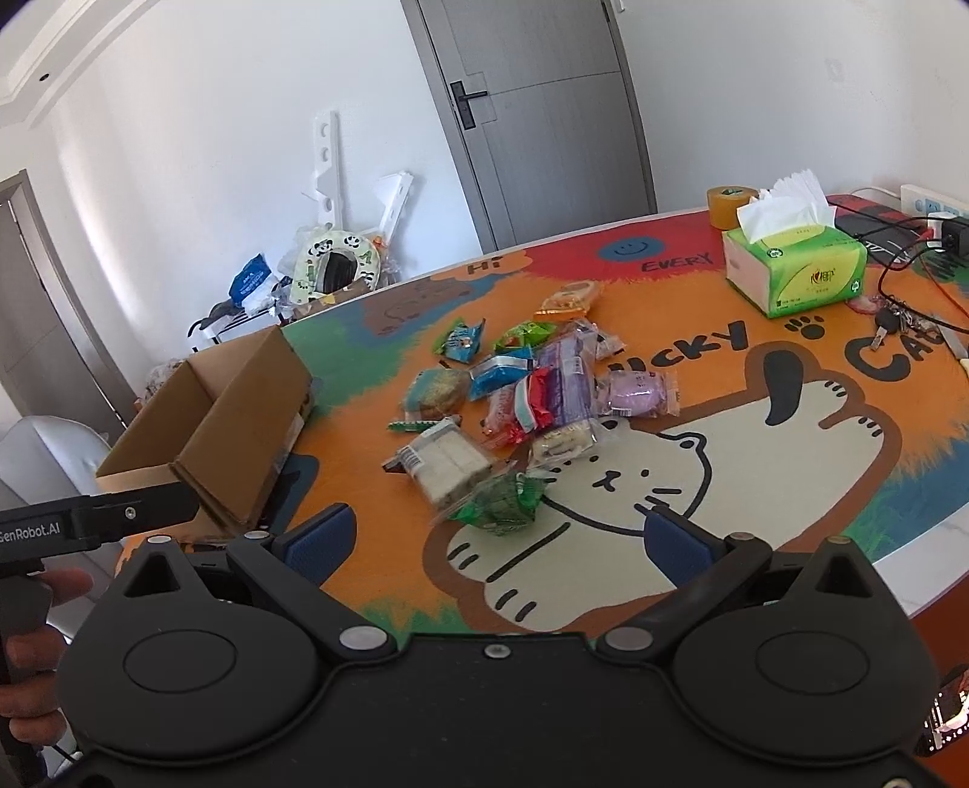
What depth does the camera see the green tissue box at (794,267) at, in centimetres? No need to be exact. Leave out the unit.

33

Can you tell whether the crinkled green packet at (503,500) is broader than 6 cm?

No

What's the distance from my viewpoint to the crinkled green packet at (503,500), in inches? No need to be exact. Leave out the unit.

10

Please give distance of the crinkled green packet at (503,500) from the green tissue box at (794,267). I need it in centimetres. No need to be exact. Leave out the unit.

32

